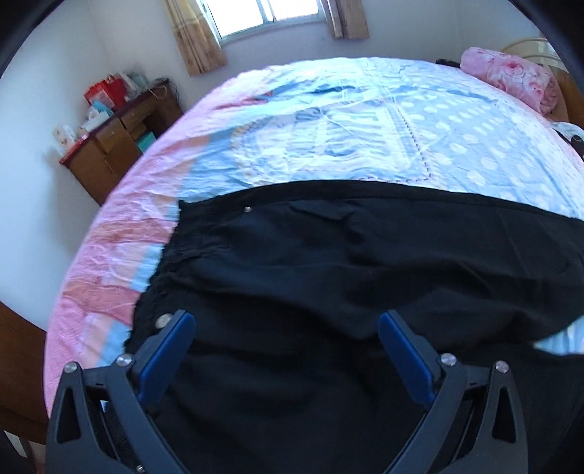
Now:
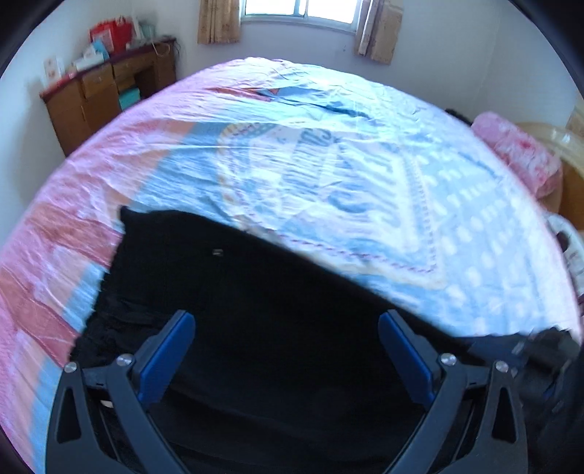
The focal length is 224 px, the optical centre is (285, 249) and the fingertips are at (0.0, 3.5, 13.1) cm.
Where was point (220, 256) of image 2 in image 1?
[250, 211]
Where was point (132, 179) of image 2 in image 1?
[172, 184]
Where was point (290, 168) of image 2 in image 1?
[291, 141]
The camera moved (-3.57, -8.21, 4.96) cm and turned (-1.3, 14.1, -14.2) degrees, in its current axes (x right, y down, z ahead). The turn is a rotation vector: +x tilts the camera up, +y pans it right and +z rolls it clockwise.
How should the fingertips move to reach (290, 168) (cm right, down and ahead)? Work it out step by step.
Match in image 1: (291, 141)
Lens distortion: too large to triangulate
Depth by eye ≈ 29.1 cm
Right of the camera ≈ 0.7 cm
Down from the camera ≈ -11.0 cm
Offset = (right, down, depth) - fingertips = (0.7, -11.0, 29.1) - (0.0, 3.5, 13.1) = (0.7, -14.5, 16.0) cm
Would closing now pinch that exact spot? no
